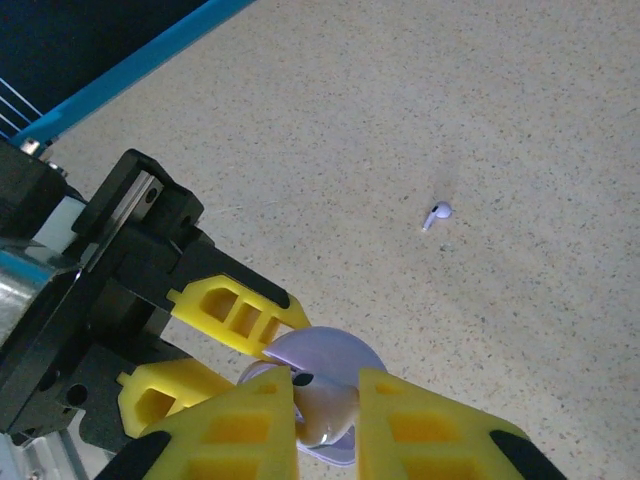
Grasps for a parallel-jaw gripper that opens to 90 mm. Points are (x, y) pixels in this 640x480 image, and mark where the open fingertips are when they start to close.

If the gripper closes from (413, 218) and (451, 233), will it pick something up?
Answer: Yes

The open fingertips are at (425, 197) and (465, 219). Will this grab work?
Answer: Yes

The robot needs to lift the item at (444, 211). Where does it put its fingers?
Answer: [[435, 239], [444, 195]]

